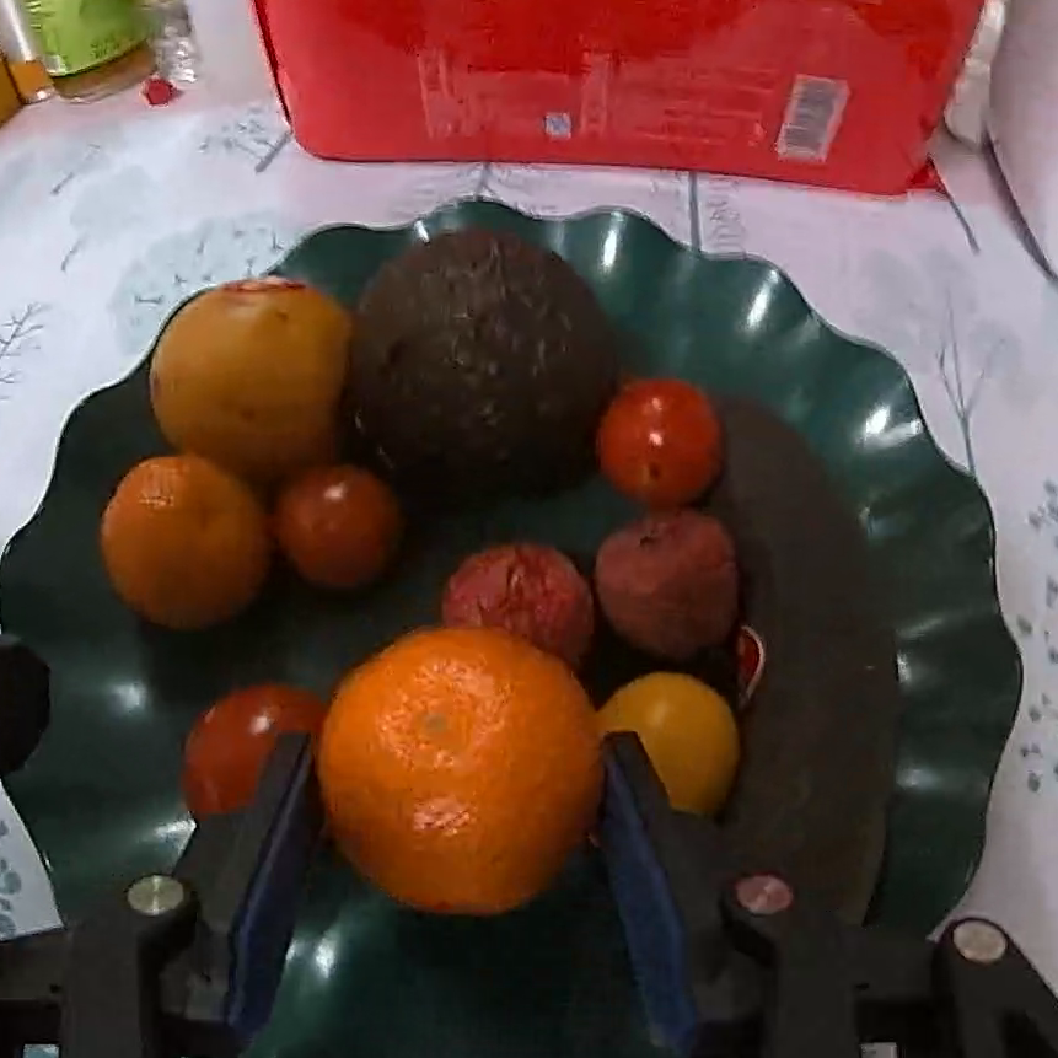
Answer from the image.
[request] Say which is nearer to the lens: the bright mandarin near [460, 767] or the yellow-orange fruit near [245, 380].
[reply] bright mandarin
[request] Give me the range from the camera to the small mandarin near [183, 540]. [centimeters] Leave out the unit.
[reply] 15.3
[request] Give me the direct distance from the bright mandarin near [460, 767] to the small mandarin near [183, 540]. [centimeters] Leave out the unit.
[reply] 8.5
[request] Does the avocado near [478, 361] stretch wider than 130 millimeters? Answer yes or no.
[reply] no
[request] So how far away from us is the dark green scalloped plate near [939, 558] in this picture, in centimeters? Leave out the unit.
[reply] 15.6
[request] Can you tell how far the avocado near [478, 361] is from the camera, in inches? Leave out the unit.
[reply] 5.7
